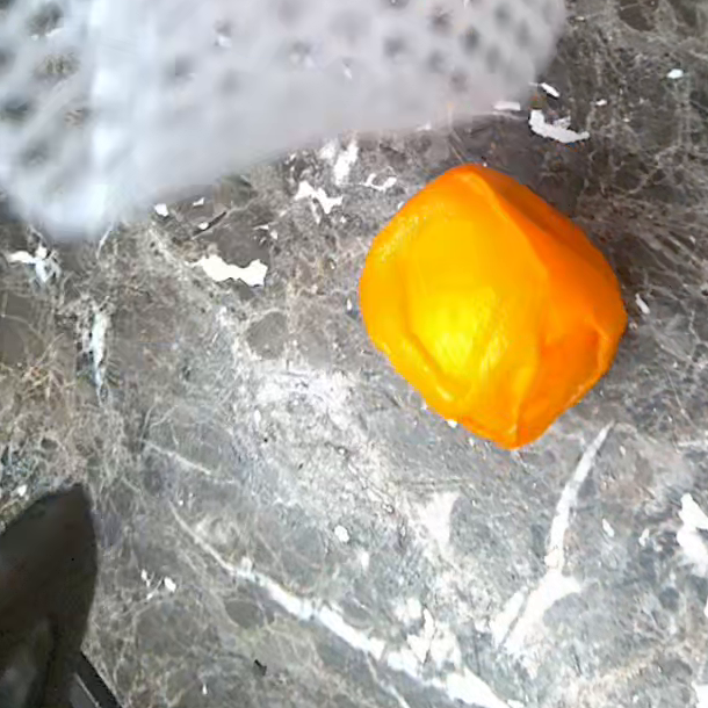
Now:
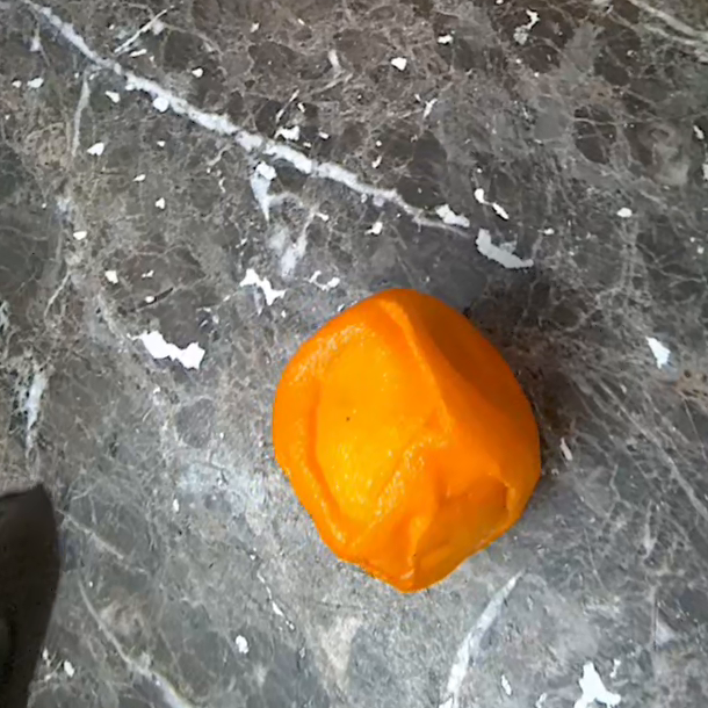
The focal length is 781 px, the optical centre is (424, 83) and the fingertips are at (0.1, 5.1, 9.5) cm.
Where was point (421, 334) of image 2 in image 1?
[501, 199]
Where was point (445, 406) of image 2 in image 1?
[537, 257]
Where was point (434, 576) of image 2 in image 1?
[534, 431]
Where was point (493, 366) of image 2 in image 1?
[568, 228]
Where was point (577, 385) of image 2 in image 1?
[646, 243]
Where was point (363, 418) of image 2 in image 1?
[456, 283]
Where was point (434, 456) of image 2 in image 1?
[532, 307]
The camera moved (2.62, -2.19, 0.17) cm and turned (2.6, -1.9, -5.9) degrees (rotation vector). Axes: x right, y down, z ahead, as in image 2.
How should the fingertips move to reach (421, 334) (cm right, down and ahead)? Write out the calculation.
Match in image 1: (501, 199)
Lens distortion: small
Corrected for the turn = (501, 199) rotated by (-2.6, 1.9, 5.9) degrees = (514, 245)
Disparity in x = 514 - 421 = 93 px
Pixels from centre = 514 - 424 = 90 px
Depth = (focal length * move right - pixels from centre * move ahead) / disparity = (781 * 2.62 - 90 * 0.17) / 93 = (2046.22 - 15.3) / 93 = 2030.92 / 93 = 21.8 cm
Right of the camera ≈ -0.1 cm
Down from the camera ≈ 6.5 cm
Offset = (right, down, depth) - fingertips = (-0.1, 6.5, 21.8) - (0.1, 5.1, 9.5) = (-0.2, 1.4, 12.3) cm
Would the fingertips close on that exact spot? no
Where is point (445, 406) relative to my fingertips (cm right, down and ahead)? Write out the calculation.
Match in image 1: (537, 257)
Lens distortion: small
Corrected for the turn = (537, 257) rotated by (-2.6, 1.9, 5.9) degrees = (544, 308)
Disparity in x = 544 - 445 = 99 px
Pixels from centre = 544 - 424 = 120 px
Depth = (focal length * move right - pixels from centre * move ahead) / disparity = (781 * 2.62 - 120 * 0.17) / 99 = (2046.22 - 20.4) / 99 = 2025.82 / 99 = 20.5 cm
Right of the camera ≈ 0.6 cm
Down from the camera ≈ 7.9 cm
Offset = (right, down, depth) - fingertips = (0.6, 7.9, 20.5) - (0.1, 5.1, 9.5) = (0.5, 2.8, 11.0) cm
Would the fingertips close on that exact spot? no
